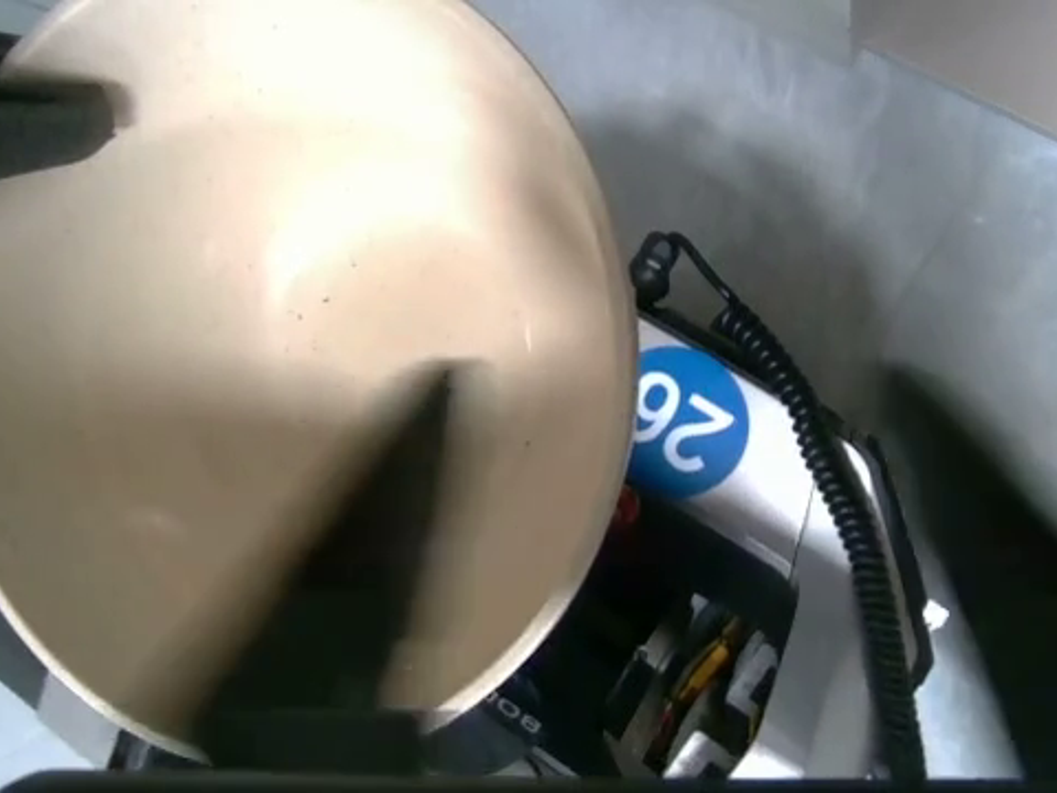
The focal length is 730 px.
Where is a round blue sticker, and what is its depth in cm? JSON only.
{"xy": [694, 417], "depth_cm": 47.2}
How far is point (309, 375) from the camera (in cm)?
16.3
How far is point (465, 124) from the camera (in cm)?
13.1
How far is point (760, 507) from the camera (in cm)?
47.3
